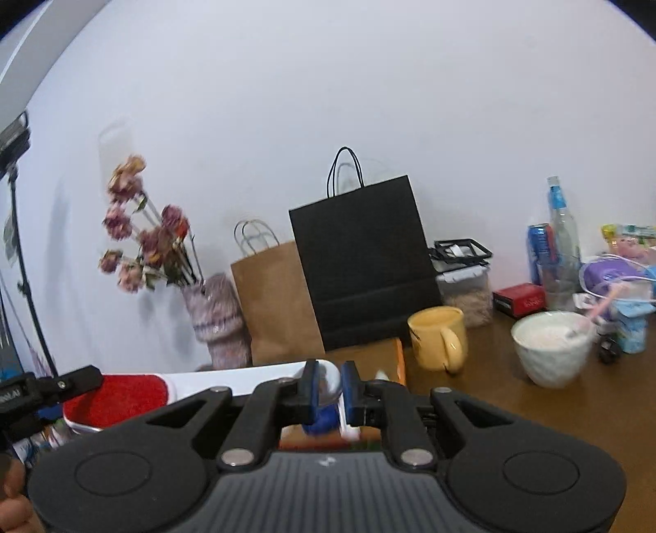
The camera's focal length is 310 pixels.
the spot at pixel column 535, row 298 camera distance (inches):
20
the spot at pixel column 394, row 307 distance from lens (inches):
23
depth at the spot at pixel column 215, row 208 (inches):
29
